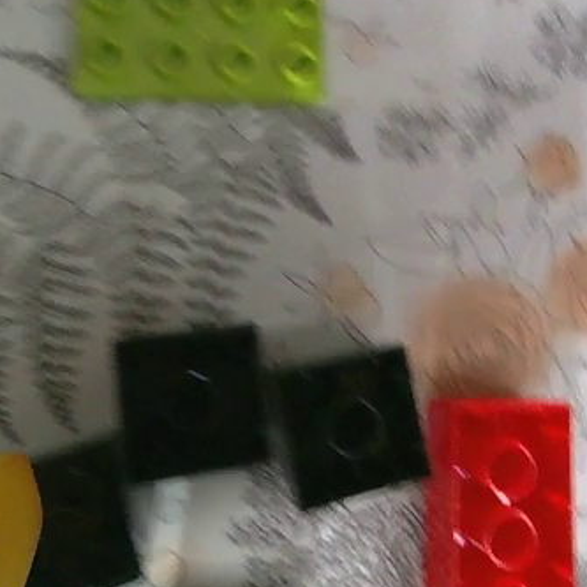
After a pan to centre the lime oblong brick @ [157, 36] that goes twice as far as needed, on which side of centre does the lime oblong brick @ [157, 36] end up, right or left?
Right.
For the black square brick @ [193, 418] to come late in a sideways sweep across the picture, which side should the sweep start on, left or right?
Right.
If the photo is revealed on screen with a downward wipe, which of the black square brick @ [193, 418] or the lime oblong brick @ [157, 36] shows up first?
The lime oblong brick.
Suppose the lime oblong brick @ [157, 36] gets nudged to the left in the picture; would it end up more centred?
No.
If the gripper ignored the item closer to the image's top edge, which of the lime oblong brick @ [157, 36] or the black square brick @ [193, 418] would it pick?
The black square brick.
